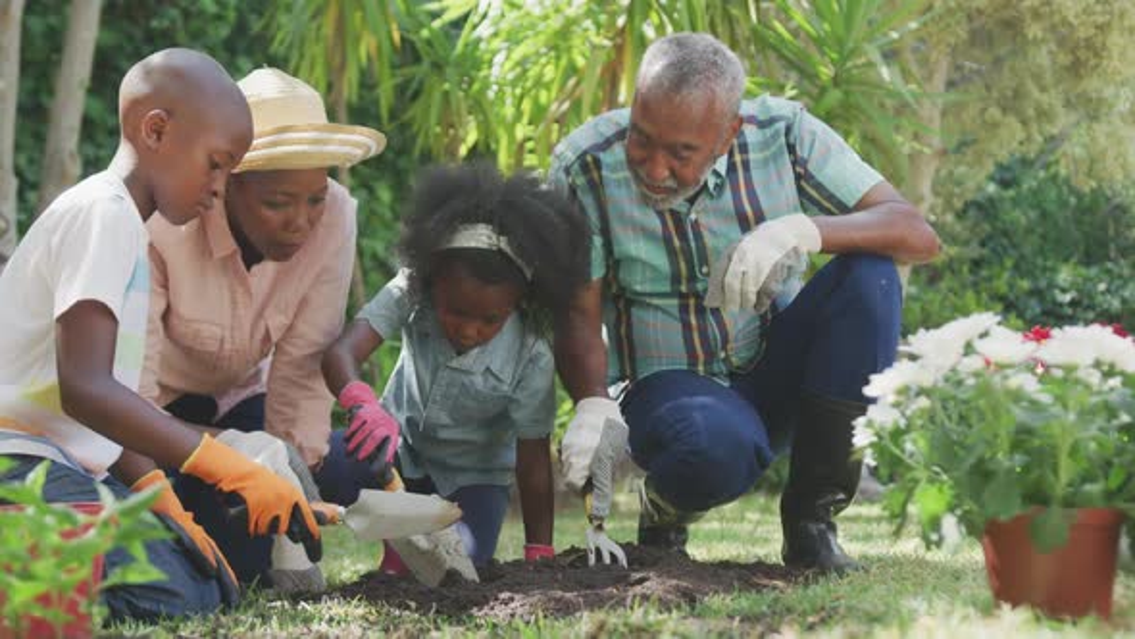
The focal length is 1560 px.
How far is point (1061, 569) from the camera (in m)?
2.170
